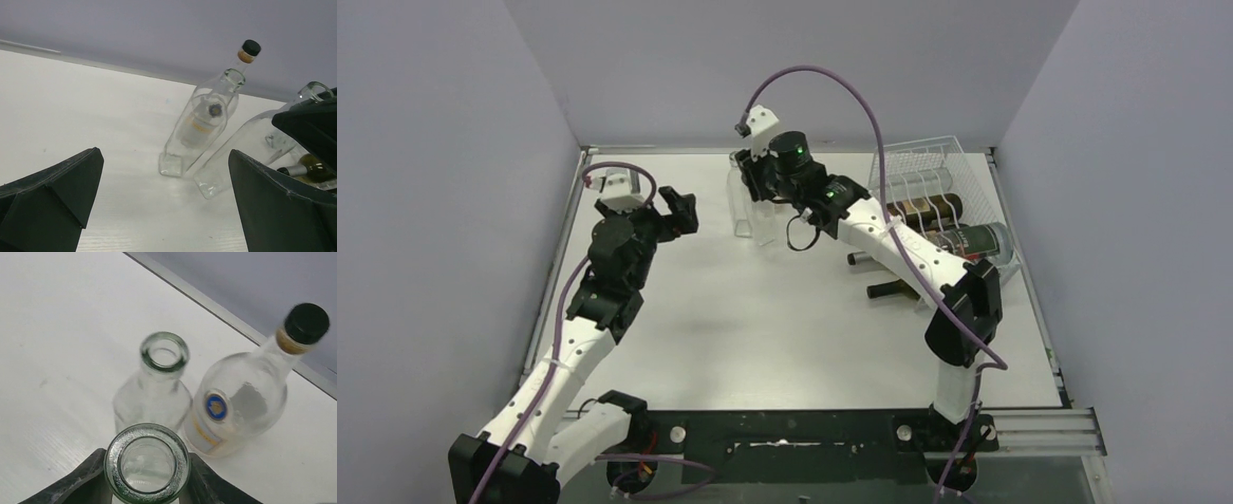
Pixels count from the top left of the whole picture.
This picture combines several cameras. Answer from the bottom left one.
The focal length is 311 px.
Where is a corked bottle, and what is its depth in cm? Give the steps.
Location: (237, 405)
Edge pixels: (240, 353), (282, 412)
Apparent span = √((282 - 240)² + (412 - 353)²) = 72 px
Actual span ≈ 7.2 cm
Distance = focal length · actual span / apparent span = 311 · 7.2 / 72 = 31.1 cm
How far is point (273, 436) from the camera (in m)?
0.448
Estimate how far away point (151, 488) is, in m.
0.105
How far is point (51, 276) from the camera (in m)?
0.506
